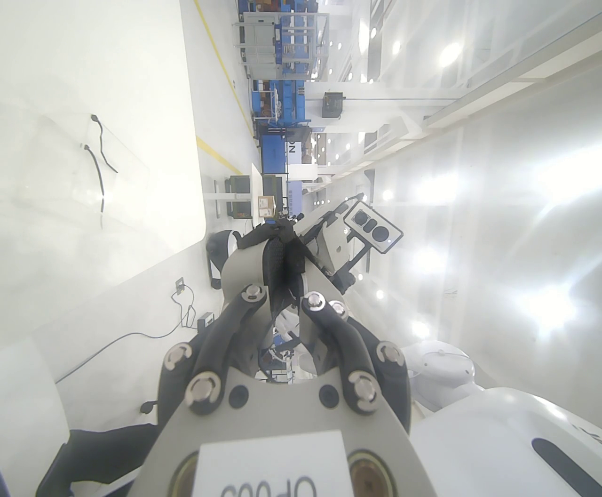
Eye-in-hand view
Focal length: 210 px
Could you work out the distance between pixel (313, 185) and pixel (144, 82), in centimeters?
About 644.4 cm
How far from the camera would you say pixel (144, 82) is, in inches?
About 13.6 in
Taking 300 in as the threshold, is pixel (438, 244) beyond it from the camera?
No
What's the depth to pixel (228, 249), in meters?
About 2.354 m
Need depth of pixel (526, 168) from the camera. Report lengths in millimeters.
About 2986 mm
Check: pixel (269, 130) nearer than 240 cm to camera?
No
